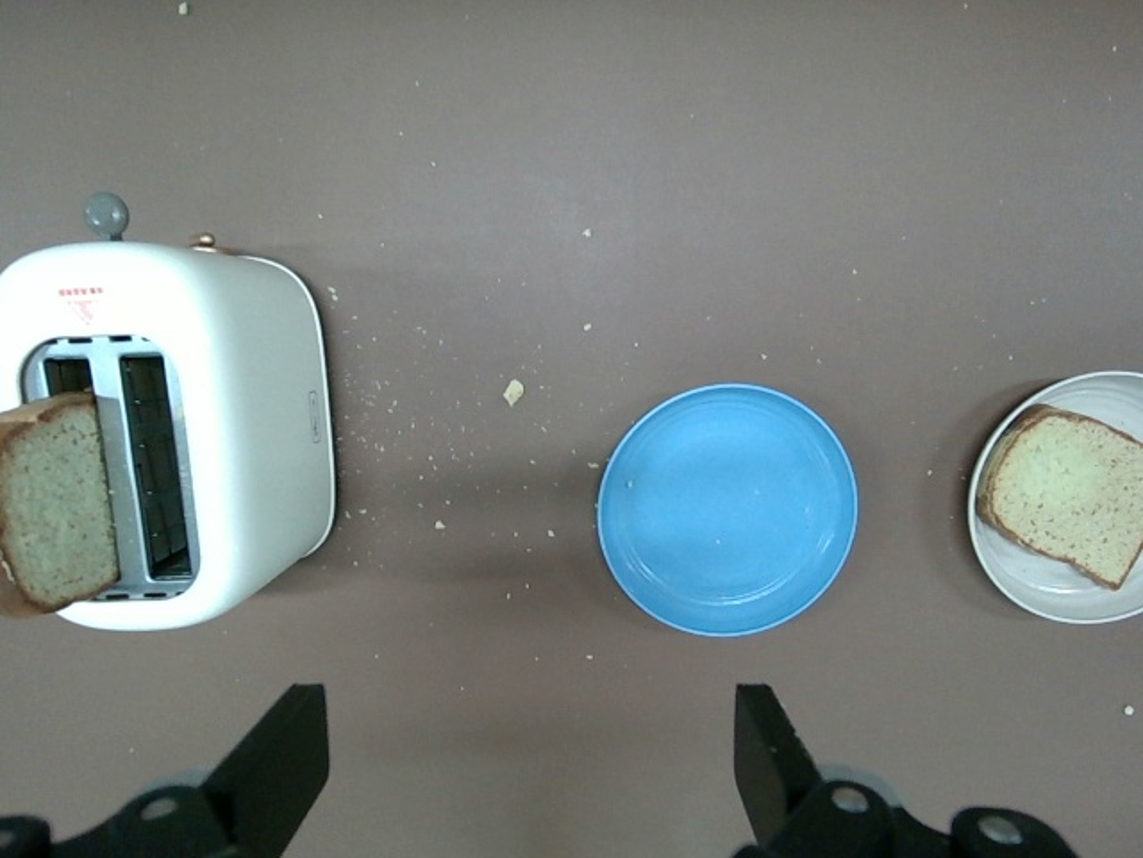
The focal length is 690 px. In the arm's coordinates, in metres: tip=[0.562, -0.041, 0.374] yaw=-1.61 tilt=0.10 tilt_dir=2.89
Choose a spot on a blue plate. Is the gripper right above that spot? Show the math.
Blue plate: at (727, 492)
Where the gripper would land: (574, 428)
Gap right in the image ≈ 0.120 m
Gap up in the image ≈ -0.052 m
Image right, in the arm's axes = (cos(yaw), sin(yaw)) = (cos(-1.61), sin(-1.61)) = (-0.039, -0.999)
Image up, in the arm's axes = (-sin(yaw), cos(yaw)) = (0.999, -0.039)
Move = gap right · image right + gap up · image up = 0.120 · (-0.039, -0.999) + (-0.052) · (0.999, -0.039) = (-0.057, -0.118) m
Target = tip + move = (0.562, -0.041) + (-0.057, -0.118) = (0.505, -0.159) m
Length of the move = √((-0.057)² + (-0.118)²) = 0.131 m
Lined up (within 0.02 m)? 0.131 ≥ 0.02, so no
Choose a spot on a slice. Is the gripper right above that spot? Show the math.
Slice: at (58, 531)
Where the gripper would land: (574, 428)
Gap right in the image ≈ -0.259 m
Gap up in the image ≈ -0.014 m
Image right, in the arm's axes = (cos(yaw), sin(yaw)) = (cos(-1.61), sin(-1.61)) = (-0.039, -0.999)
Image up, in the arm's axes = (-sin(yaw), cos(yaw)) = (0.999, -0.039)
Move = gap right · image right + gap up · image up = -0.259 · (-0.039, -0.999) + (-0.014) · (0.999, -0.039) = (-0.004, 0.259) m
Target = tip + move = (0.562, -0.041) + (-0.004, 0.259) = (0.558, 0.218) m
Length of the move = √((-0.004)² + 0.259²) = 0.259 m
Lined up (within 0.02 m)? 0.259 ≥ 0.02, so no
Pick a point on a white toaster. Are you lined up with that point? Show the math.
White toaster: at (191, 340)
Where the gripper would land: (574, 428)
Gap right in the image ≈ -0.201 m
Gap up in the image ≈ 0.079 m
Image right, in the arm's axes = (cos(yaw), sin(yaw)) = (cos(-1.61), sin(-1.61)) = (-0.039, -0.999)
Image up, in the arm's axes = (-sin(yaw), cos(yaw)) = (0.999, -0.039)
Move = gap right · image right + gap up · image up = -0.201 · (-0.039, -0.999) + 0.079 · (0.999, -0.039) = (0.087, 0.198) m
Target = tip + move = (0.562, -0.041) + (0.087, 0.198) = (0.649, 0.157) m
Length of the move = √(0.087² + 0.198²) = 0.216 m
Lined up (within 0.02 m)? 0.216 ≥ 0.02, so no
